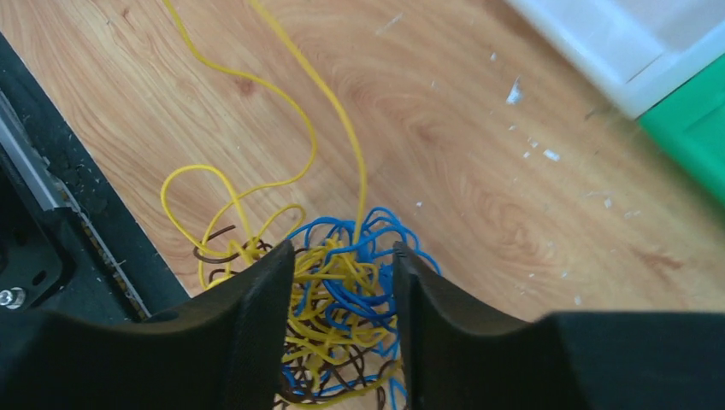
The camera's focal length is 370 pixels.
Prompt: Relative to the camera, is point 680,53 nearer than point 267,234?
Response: yes

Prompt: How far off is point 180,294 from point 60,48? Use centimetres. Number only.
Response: 22.9

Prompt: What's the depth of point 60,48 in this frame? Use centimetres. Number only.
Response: 29.0

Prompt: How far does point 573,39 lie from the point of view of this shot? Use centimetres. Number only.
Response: 18.4

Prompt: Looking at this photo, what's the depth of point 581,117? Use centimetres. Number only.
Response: 20.8

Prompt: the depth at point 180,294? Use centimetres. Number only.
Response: 23.0

